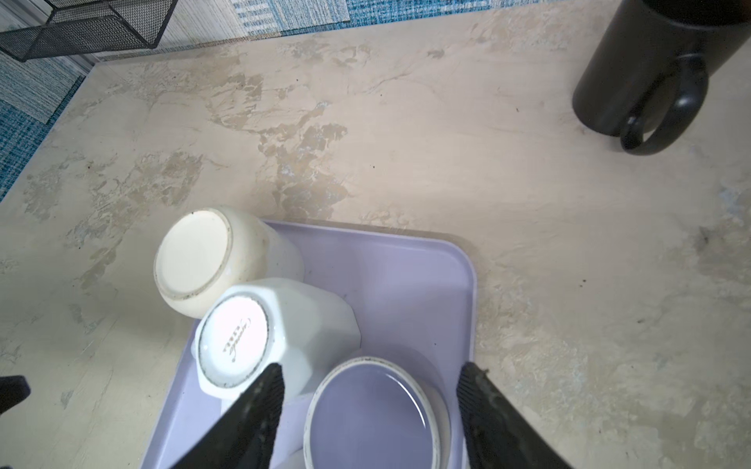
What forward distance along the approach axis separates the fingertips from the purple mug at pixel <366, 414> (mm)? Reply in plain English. Along the gripper's pointing direction, the purple mug at pixel <366, 414> lies ahead of the fingertips by 24 millimetres.
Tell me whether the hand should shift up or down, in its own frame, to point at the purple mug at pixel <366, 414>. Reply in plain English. To aim directly at the purple mug at pixel <366, 414>, the end effector must shift, in its own frame, down.
